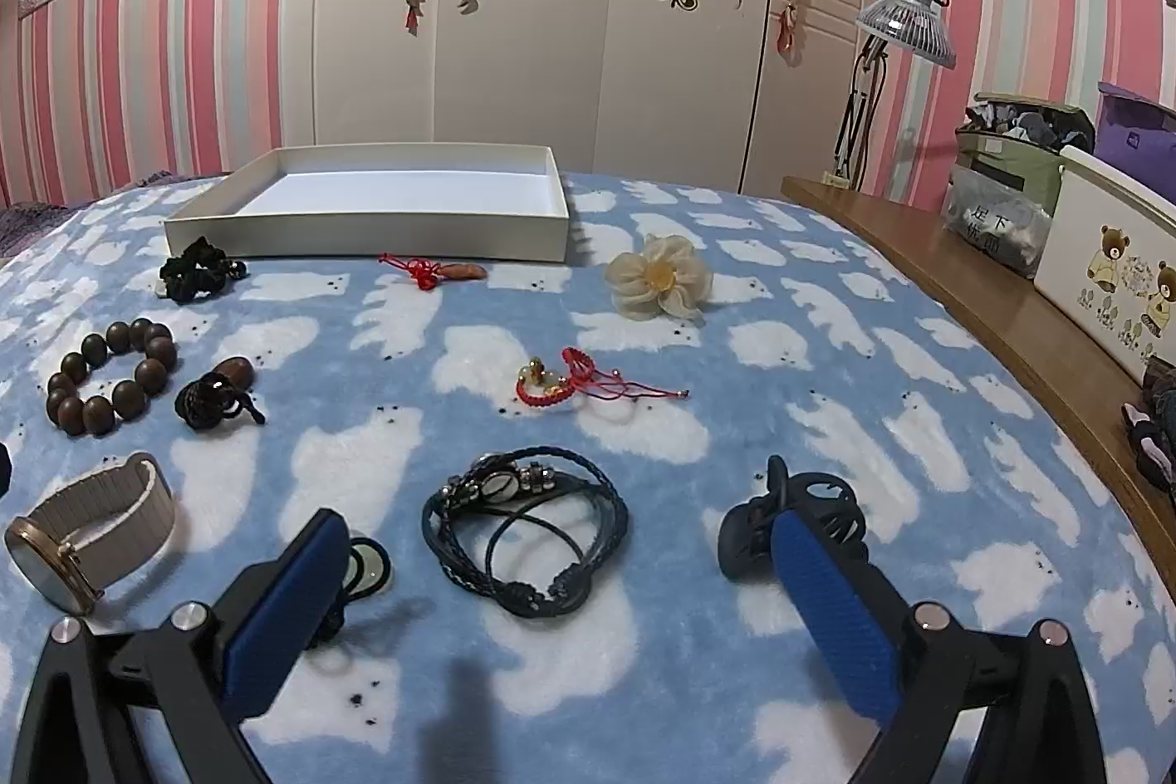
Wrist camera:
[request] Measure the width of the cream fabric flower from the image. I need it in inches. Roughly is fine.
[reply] 3 inches
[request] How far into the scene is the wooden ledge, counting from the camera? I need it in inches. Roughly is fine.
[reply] Approximately 21 inches.
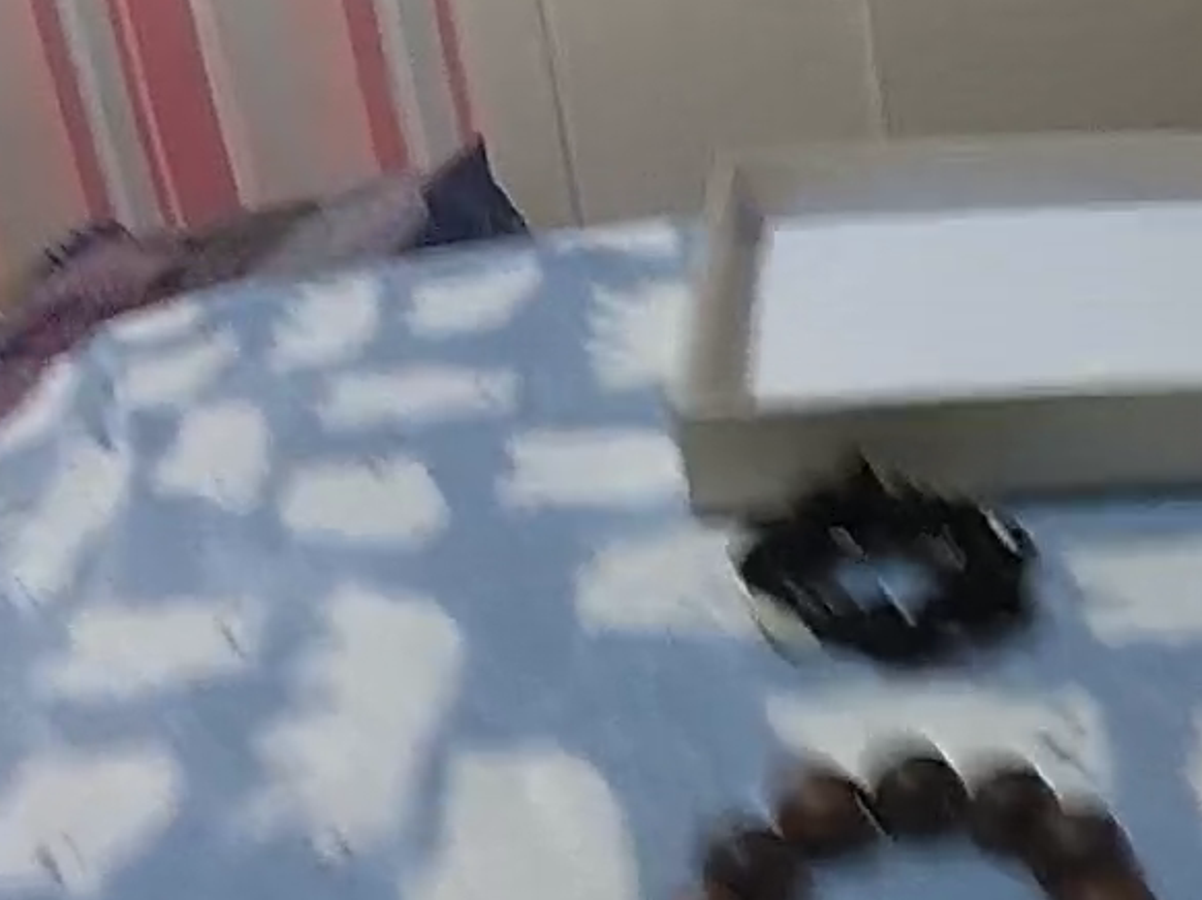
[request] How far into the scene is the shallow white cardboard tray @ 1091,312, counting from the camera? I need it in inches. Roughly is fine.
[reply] Approximately 17 inches.
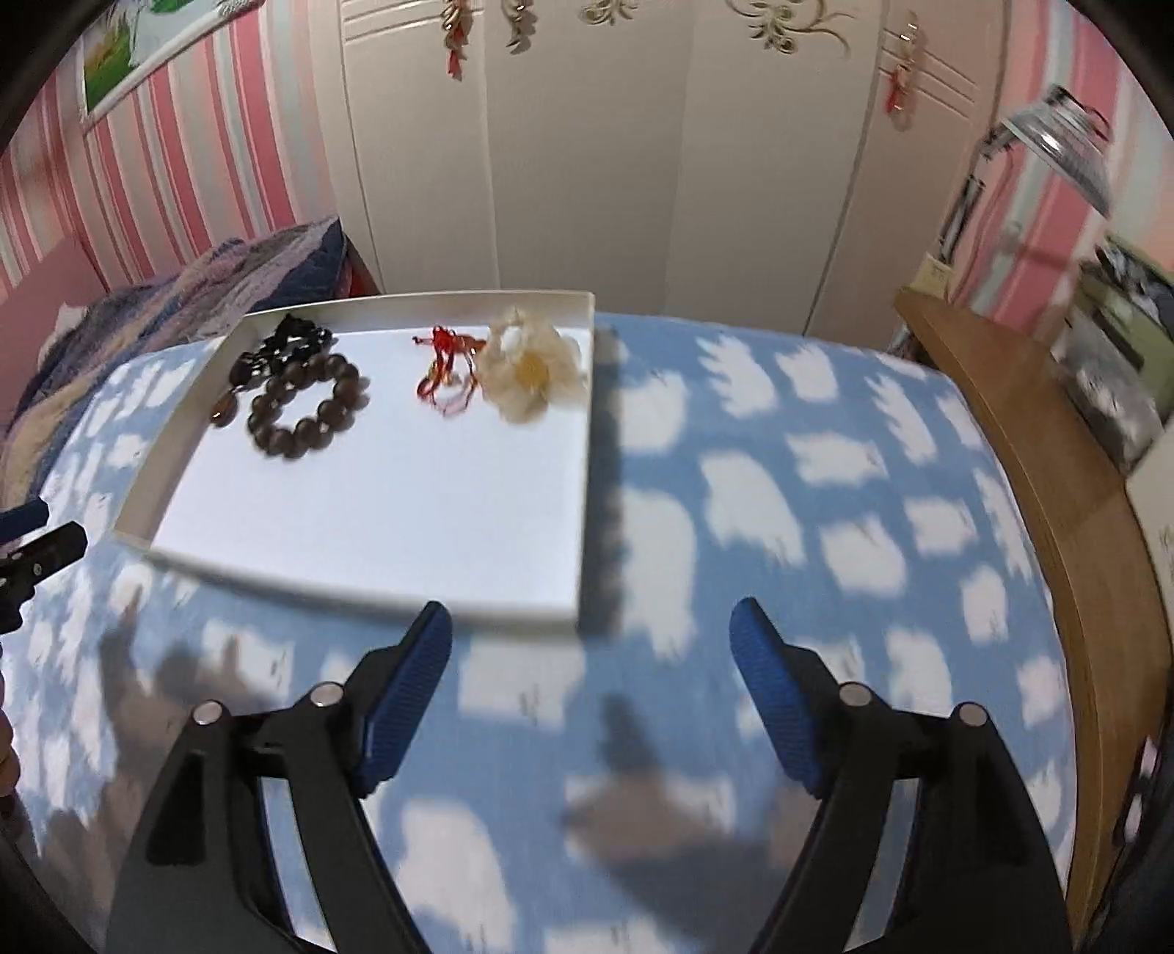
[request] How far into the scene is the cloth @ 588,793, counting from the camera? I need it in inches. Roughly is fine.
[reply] Approximately 6 inches.
